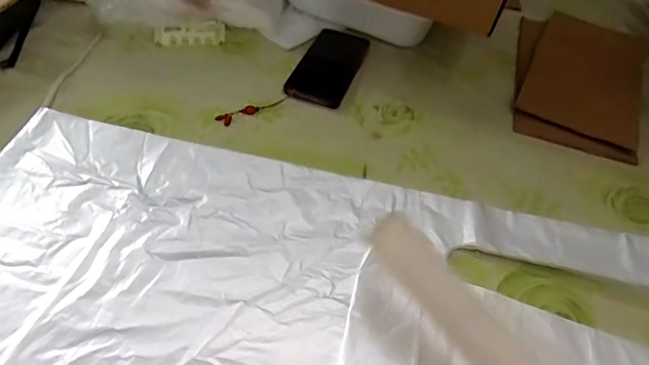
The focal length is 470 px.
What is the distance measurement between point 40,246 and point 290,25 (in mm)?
448

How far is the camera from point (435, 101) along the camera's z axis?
24.62 inches

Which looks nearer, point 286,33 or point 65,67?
point 65,67

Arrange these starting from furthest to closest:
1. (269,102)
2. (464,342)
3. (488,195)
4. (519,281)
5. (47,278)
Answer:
(269,102), (488,195), (519,281), (47,278), (464,342)

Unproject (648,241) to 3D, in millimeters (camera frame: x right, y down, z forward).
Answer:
(338, 61, 487)

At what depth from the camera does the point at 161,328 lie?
0.394 metres

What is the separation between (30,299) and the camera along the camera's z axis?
0.394 m

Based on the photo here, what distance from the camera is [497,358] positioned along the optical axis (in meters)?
0.329

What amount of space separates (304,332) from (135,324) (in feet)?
0.470

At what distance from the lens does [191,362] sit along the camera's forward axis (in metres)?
0.377

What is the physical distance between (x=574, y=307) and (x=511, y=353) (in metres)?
0.152

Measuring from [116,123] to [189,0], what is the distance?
0.230m

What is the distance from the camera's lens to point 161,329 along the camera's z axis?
0.394 meters

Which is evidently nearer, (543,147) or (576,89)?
(543,147)

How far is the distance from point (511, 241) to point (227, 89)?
0.384 metres

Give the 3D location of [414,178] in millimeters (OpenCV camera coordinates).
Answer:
(102, -5, 532)

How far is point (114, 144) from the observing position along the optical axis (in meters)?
0.517

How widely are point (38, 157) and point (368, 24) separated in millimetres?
477

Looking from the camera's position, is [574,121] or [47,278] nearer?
[47,278]

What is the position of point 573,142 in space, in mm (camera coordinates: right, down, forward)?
(309, -50, 579)

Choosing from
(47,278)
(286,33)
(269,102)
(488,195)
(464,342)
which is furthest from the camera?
(286,33)

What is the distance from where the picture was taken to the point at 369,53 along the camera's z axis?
2.232 feet

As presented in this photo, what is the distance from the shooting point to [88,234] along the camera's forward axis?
0.442 meters
